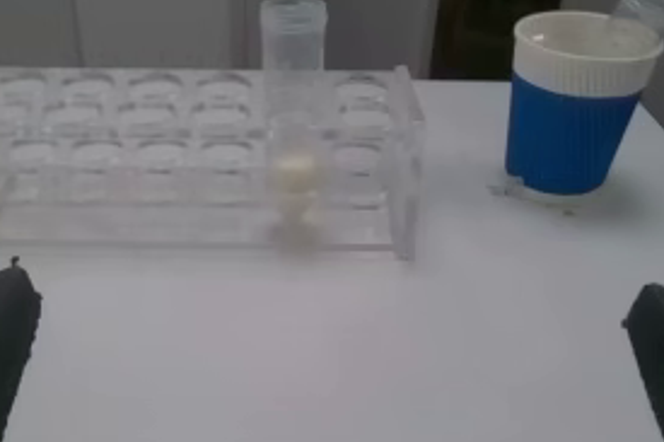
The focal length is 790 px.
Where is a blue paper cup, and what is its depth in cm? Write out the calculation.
Position in the image: (558, 150)
Endpoints: (577, 197), (591, 14)
Apparent size = sqrt((591 - 577)^2 + (197 - 14)^2) = 184 px
Physical size ≈ 10.3 cm
Distance from the camera = focal length * physical size / apparent size = 790 * 10.3 / 184 = 44.2 cm
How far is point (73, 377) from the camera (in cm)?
34.3
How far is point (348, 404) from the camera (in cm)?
33.0
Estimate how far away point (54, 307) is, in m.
0.38
